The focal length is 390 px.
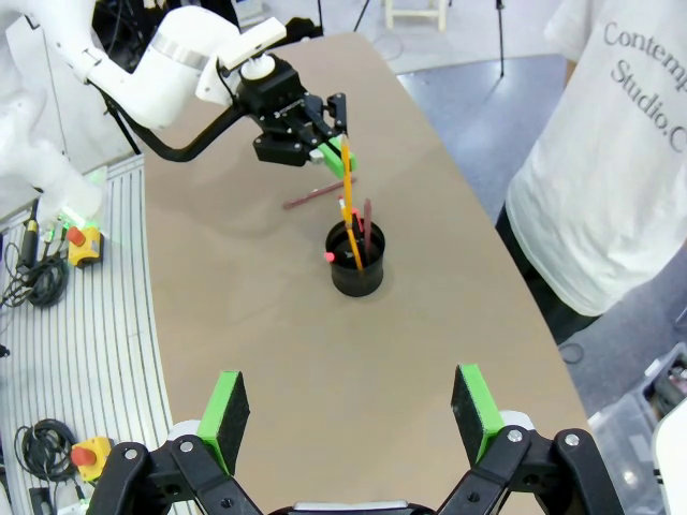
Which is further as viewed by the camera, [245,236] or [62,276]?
[62,276]

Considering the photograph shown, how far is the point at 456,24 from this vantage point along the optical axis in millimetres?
2450

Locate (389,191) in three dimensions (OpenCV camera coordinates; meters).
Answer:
(0.081, -0.135, 0.687)

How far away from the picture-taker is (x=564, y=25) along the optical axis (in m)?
0.48

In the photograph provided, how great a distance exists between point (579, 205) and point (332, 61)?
0.66 metres

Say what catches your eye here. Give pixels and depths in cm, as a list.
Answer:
- holder (356, 265): 57.5 cm

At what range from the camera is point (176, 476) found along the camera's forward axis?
0.09 meters

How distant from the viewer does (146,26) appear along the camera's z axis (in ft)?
7.62

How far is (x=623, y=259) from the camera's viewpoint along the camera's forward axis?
527mm

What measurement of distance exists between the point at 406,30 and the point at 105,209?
2422mm

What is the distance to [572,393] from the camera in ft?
1.67

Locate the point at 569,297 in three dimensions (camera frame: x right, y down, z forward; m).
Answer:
(0.440, 0.060, 0.673)

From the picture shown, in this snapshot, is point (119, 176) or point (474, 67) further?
point (474, 67)

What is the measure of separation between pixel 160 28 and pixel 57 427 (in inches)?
31.06

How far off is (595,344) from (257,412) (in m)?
1.51

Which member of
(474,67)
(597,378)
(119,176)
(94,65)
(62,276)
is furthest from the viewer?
(474,67)

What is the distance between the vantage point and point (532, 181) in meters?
0.66

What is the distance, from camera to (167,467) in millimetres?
92
